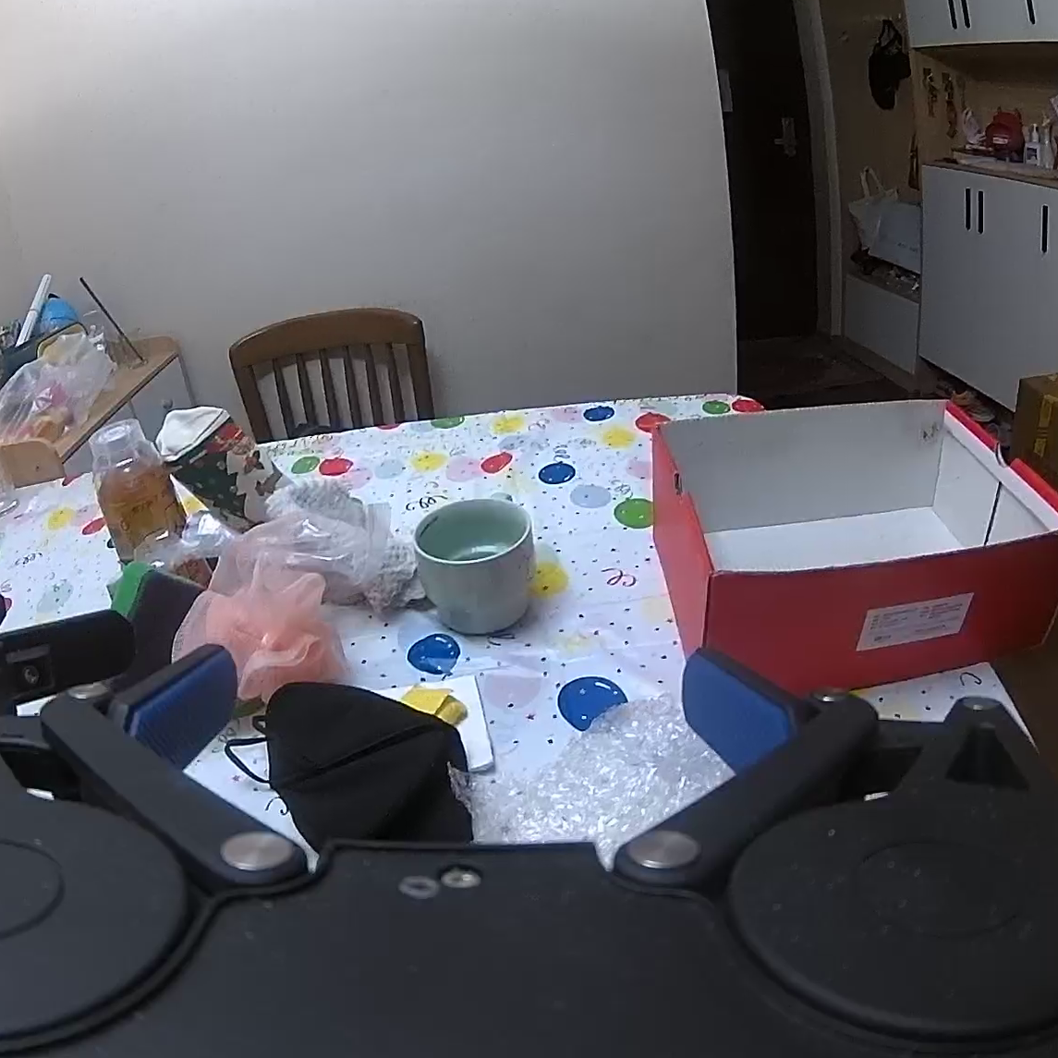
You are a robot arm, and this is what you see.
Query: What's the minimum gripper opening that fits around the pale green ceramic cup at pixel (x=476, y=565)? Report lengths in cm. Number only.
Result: 8.2
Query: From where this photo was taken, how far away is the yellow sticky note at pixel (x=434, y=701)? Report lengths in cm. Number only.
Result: 42.9
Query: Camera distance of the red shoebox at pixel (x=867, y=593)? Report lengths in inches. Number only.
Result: 13.5
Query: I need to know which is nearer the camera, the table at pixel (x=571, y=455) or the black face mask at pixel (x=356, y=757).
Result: black face mask
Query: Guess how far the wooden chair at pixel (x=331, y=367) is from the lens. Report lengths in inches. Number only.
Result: 59.2
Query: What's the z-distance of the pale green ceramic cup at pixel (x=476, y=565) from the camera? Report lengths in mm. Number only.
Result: 464
